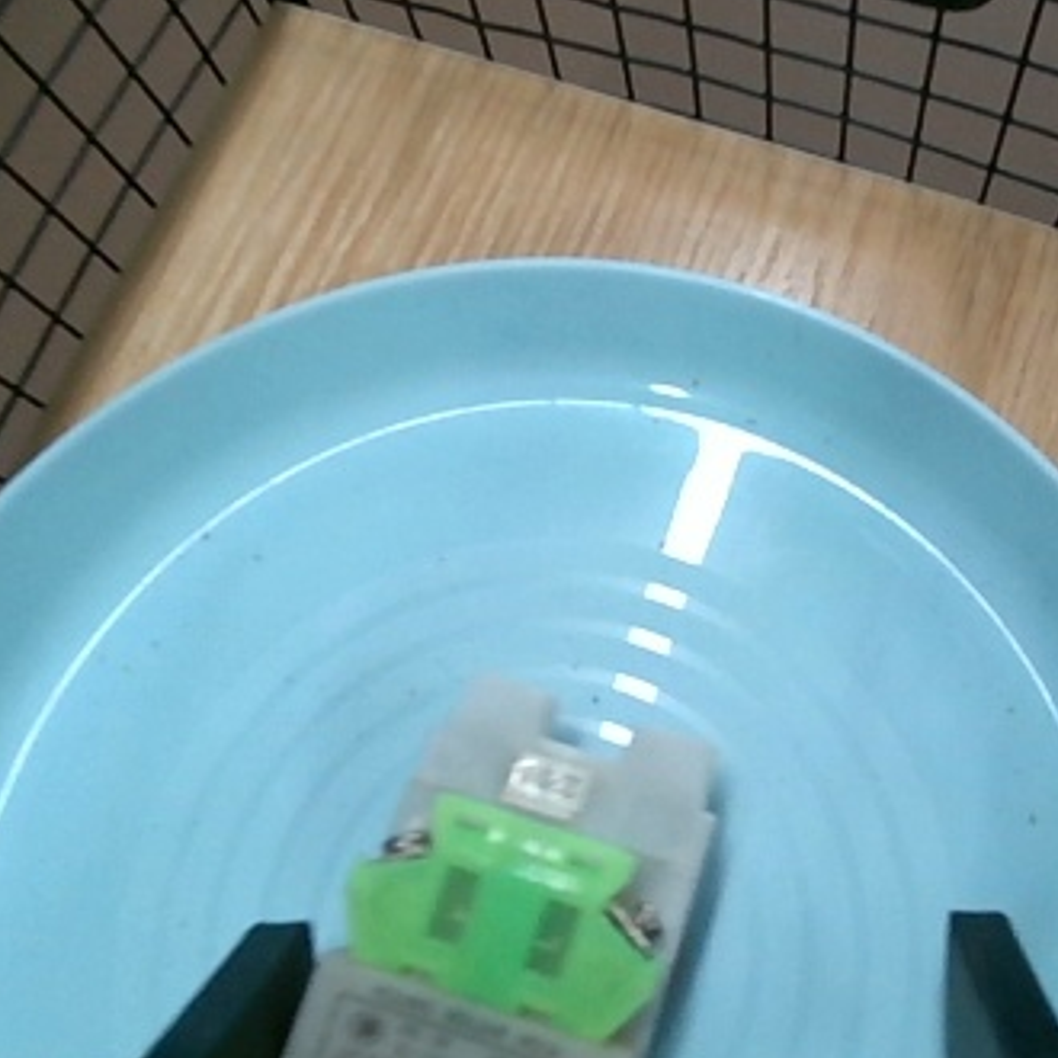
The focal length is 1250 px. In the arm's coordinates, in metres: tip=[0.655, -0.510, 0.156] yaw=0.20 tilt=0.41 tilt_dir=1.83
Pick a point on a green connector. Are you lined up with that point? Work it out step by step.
Green connector: pixel (511, 957)
Where the gripper would land: (637, 958)
Error right in the image ≈ -0.012 m
Error up in the image ≈ 0.000 m
Image right, in the arm's axes = (cos(yaw), sin(yaw)) = (cos(0.20), sin(0.20)) = (0.980, 0.199)
Image up, in the arm's axes = (-sin(yaw), cos(yaw)) = (-0.199, 0.980)
Move = error right * image right + error up * image up = -0.012 * (0.980, 0.199) + 0.000 * (-0.199, 0.980) = (-0.012, -0.002) m
Goal = tip + move = (0.655, -0.510) + (-0.012, -0.002) = (0.643, -0.512) m
Length of the move = sqrt((-0.012)^2 + (-0.002)^2) = 0.012 m
Lined up (within 0.02 m)? 0.012 < 0.02, so yes
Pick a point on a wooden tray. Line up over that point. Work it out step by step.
Wooden tray: pixel (646, 206)
Where the gripper would land: (637, 958)
Error right in the image ≈ 0.001 m
Error up in the image ≈ 0.115 m
Image right, in the arm's axes = (cos(yaw), sin(yaw)) = (cos(0.20), sin(0.20)) = (0.980, 0.199)
Image up, in the arm's axes = (-sin(yaw), cos(yaw)) = (-0.199, 0.980)
Move = error right * image right + error up * image up = 0.001 * (0.980, 0.199) + 0.115 * (-0.199, 0.980) = (-0.022, 0.113) m
Goal = tip + move = (0.655, -0.510) + (-0.022, 0.113) = (0.633, -0.397) m
Length of the move = sqrt((-0.022)^2 + 0.113^2) = 0.115 m
Lined up already (within 0.02 m)? 0.115 >= 0.02, so no
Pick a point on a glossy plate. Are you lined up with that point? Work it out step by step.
Glossy plate: pixel (960, 636)
Where the gripper would land: (637, 958)
Error right in the image ≈ 0.046 m
Error up in the image ≈ 0.042 m
Image right, in the arm's axes = (cos(yaw), sin(yaw)) = (cos(0.20), sin(0.20)) = (0.980, 0.199)
Image up, in the arm's axes = (-sin(yaw), cos(yaw)) = (-0.199, 0.980)
Move = error right * image right + error up * image up = 0.046 * (0.980, 0.199) + 0.042 * (-0.199, 0.980) = (0.037, 0.050) m
Goal = tip + move = (0.655, -0.510) + (0.037, 0.050) = (0.692, -0.460) m
Length of the move = sqrt(0.037^2 + 0.050^2) = 0.062 m
Lined up (within 0.02 m)? 0.062 >= 0.02, so no
